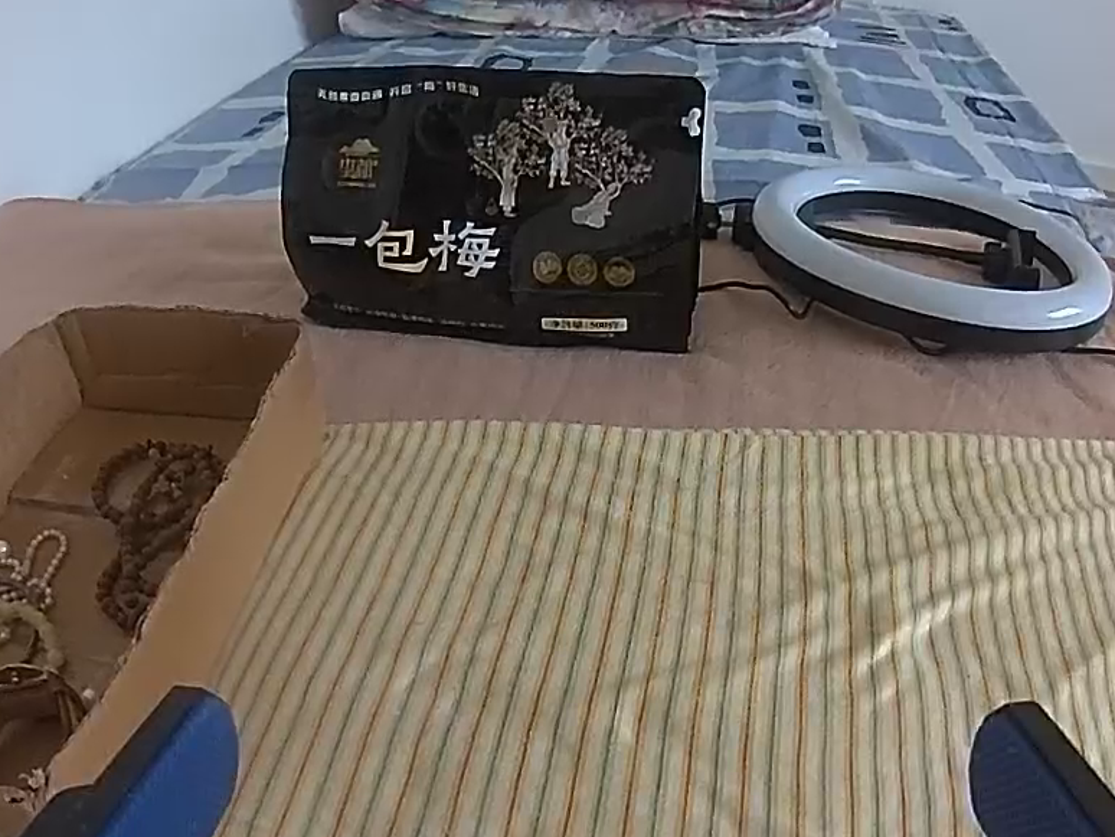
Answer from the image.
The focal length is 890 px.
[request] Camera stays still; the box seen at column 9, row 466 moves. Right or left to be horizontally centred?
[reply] Right
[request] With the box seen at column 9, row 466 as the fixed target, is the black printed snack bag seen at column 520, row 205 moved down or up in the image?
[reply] Down
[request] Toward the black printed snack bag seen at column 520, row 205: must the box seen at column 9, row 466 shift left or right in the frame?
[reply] Right
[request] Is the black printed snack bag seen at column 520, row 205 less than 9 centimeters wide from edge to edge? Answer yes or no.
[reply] No
